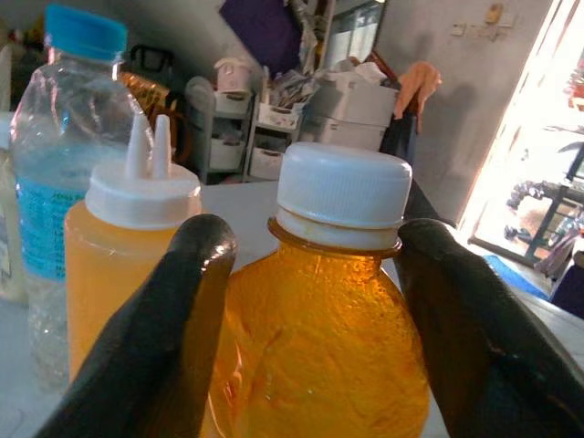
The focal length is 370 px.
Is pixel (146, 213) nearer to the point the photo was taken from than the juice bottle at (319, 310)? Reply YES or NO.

NO

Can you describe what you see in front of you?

Several bottles stand close to my dark gripper fingers on a pale surface, with a cluttered room, shelves and a bright opening on the right behind them.

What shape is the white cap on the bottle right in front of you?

Round, like a short cylinder

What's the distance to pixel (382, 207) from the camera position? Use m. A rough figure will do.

0.08 metres

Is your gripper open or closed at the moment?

My gripper is open, with its two fingers spread apart.

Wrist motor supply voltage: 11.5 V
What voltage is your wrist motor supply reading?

11.5 V

